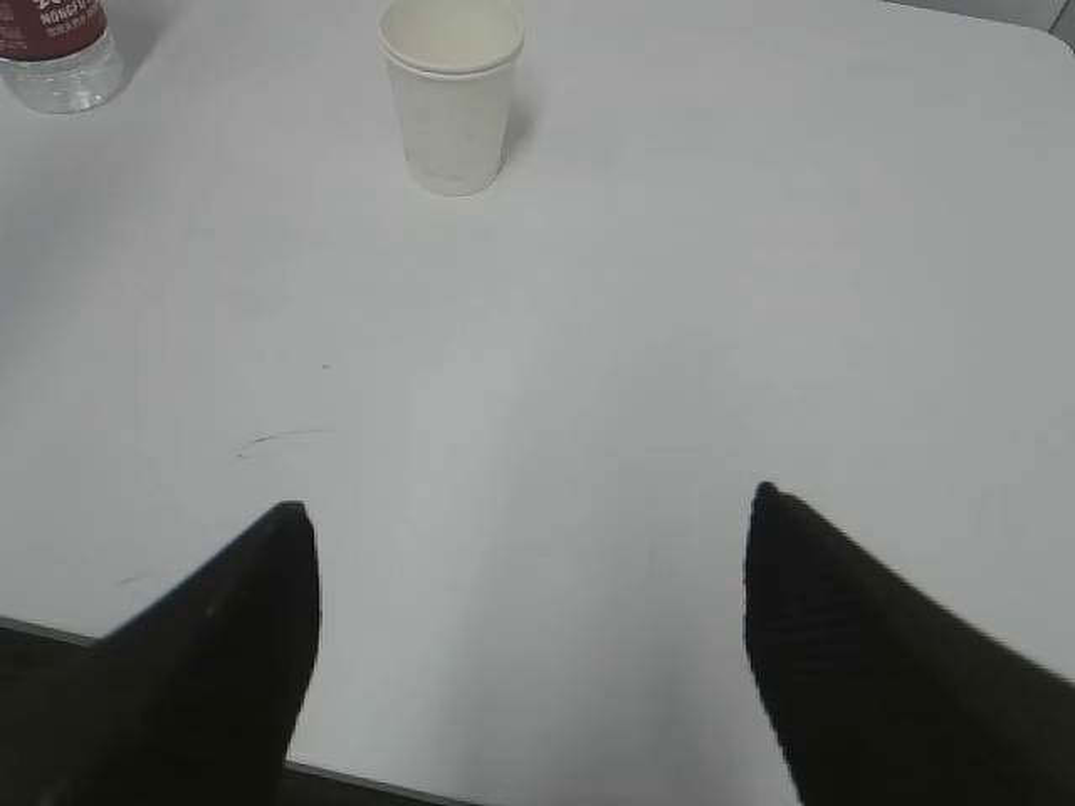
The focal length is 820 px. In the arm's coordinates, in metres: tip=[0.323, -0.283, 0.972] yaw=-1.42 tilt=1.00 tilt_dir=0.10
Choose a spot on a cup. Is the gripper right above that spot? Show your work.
Cup: at (449, 49)
Going straight down, the gripper lands at: (478, 760)
Error right in the picture ≈ -0.027 m
Error up in the picture ≈ 0.349 m
Picture right, in the arm's axes = (cos(yaw), sin(yaw)) = (cos(-1.42), sin(-1.42)) = (0.150, -0.989)
Picture up, in the arm's axes = (-sin(yaw), cos(yaw)) = (0.989, 0.150)
Move = error right × picture right + error up × picture up = -0.027 × (0.150, -0.989) + 0.349 × (0.989, 0.150) = (0.341, 0.079) m
Target = tip + move = (0.323, -0.283) + (0.341, 0.079) = (0.664, -0.204) m
Distance to move = √(0.341² + 0.079²) = 0.350 m
Lined up (within 0.02 m)? 0.350 ≥ 0.02, so no
